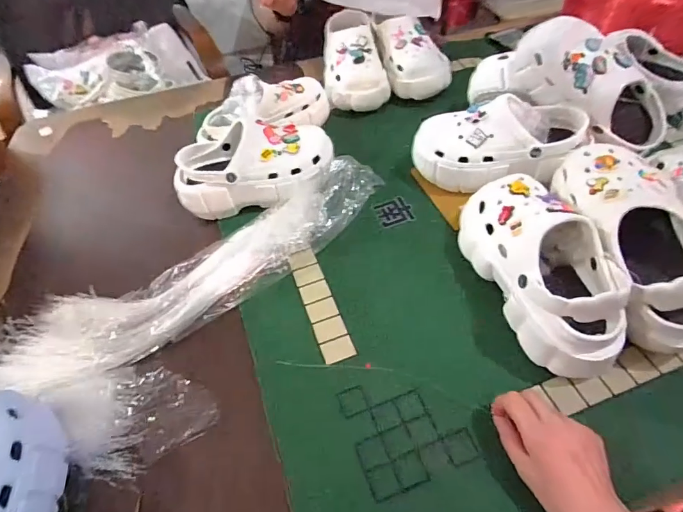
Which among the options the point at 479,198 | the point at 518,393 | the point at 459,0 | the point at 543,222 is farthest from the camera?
the point at 459,0

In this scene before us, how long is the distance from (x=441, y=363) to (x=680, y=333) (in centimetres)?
24.7

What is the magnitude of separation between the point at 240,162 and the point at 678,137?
72.2cm

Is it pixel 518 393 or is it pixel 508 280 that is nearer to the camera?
pixel 518 393

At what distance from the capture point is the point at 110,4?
1206mm

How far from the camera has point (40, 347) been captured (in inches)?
20.09

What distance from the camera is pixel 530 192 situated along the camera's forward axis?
51.5 centimetres

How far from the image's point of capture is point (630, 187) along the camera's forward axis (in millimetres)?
465

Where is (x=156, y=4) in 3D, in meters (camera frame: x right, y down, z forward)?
(-0.566, -0.770, 1.264)

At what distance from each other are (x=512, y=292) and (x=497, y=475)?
0.190 m

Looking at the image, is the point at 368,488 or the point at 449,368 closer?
the point at 368,488

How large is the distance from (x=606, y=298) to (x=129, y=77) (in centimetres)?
105.8

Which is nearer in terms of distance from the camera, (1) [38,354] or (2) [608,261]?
(2) [608,261]

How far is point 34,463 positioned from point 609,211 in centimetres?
63.8

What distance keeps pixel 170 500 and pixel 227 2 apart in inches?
100.22

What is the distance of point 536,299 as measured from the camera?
1.428 ft

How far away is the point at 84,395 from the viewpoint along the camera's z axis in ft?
1.505

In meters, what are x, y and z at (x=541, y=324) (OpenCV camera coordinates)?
(0.208, 0.072, 0.431)

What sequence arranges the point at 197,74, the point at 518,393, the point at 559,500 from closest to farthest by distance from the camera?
the point at 559,500 → the point at 518,393 → the point at 197,74

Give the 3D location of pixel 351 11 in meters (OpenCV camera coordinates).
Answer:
(0.020, -0.498, 0.842)

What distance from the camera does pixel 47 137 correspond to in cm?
86.2

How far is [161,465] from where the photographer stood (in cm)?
44.1

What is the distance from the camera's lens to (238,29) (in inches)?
94.07
